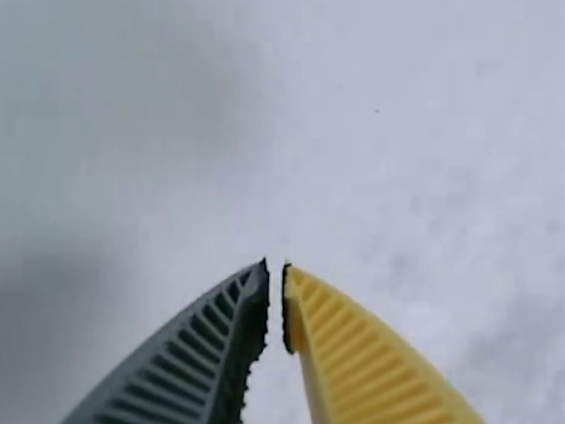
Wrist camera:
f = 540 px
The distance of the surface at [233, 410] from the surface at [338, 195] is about 4.0 inches.
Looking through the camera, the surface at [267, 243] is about 7.4 inches away.
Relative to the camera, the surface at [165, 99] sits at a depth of 7.5 inches.
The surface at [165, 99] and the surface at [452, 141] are 4.0 inches apart.
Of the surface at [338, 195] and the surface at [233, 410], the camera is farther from the surface at [338, 195].
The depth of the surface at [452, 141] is 7.4 inches.
